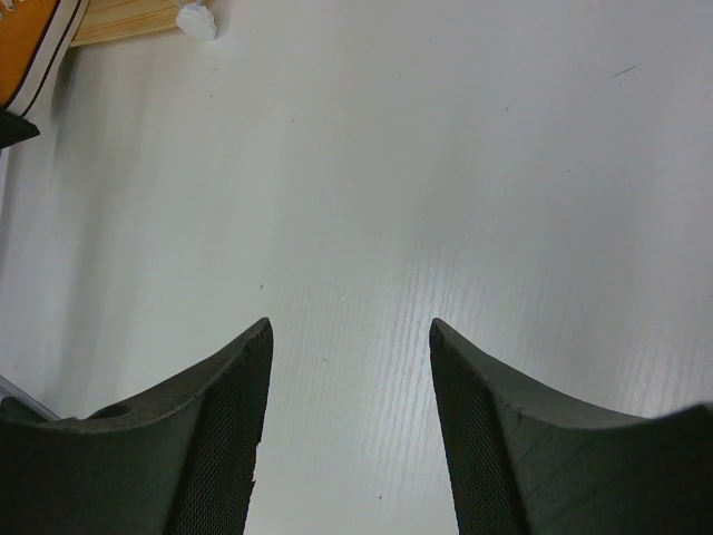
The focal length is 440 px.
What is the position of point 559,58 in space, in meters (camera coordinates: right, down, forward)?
(0.121, -0.124, 0.254)

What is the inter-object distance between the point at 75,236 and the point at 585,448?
0.58 m

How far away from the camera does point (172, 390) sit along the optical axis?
0.09 m

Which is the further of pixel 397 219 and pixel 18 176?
pixel 18 176

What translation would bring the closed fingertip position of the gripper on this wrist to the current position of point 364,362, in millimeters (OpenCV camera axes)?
(9, 44, 151)

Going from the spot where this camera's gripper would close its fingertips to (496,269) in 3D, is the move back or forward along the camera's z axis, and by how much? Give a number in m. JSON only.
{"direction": "forward", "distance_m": 0.113}

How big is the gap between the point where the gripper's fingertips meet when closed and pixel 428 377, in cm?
14.5

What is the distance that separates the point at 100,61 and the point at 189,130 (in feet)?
0.67

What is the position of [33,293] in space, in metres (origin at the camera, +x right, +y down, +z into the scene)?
(-0.402, 0.032, 0.541)

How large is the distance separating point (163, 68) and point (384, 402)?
40.0 centimetres

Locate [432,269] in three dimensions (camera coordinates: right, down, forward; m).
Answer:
(0.051, 0.000, 0.282)

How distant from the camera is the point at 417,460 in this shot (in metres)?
0.28

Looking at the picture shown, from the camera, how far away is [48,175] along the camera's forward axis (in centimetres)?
54.9

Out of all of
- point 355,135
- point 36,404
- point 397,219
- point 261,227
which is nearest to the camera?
point 397,219

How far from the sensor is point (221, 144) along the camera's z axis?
392 millimetres

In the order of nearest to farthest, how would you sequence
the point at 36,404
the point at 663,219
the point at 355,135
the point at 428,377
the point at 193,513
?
the point at 193,513 → the point at 663,219 → the point at 428,377 → the point at 355,135 → the point at 36,404

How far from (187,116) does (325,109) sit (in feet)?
0.54

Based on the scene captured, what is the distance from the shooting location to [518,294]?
0.25 meters

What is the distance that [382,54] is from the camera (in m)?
0.32

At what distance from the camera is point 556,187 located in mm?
248

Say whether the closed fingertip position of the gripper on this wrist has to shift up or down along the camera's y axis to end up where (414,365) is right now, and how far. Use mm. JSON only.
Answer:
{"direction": "down", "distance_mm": 42}

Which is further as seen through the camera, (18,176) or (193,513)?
(18,176)

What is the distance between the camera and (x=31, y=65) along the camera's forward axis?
0.49m

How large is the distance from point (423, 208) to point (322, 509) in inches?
8.75

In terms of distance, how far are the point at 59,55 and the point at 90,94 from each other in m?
0.07

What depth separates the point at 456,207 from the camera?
277mm
